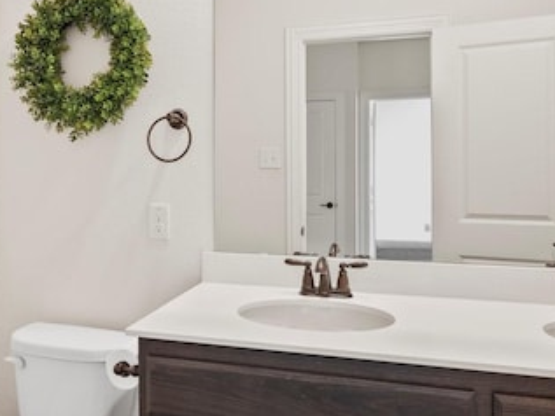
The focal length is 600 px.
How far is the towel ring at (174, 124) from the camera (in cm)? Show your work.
Edges: (170, 110), (170, 164)
Actual size ≈ 18.3 cm
Apparent size = 164 − 110 = 54 px
Depth = focal length × actual size / apparent size = 600 × 18.3 / 54 = 203.3 cm
